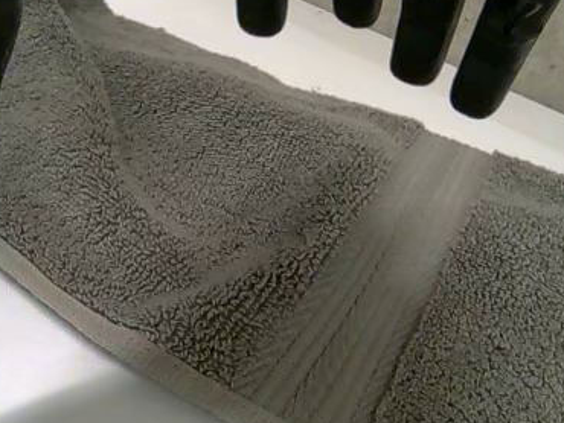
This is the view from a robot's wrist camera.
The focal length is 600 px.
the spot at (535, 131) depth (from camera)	57.7cm
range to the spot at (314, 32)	69.0cm
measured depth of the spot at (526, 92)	65.5cm
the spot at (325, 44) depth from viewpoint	66.5cm
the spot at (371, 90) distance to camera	57.9cm
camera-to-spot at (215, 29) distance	60.8cm
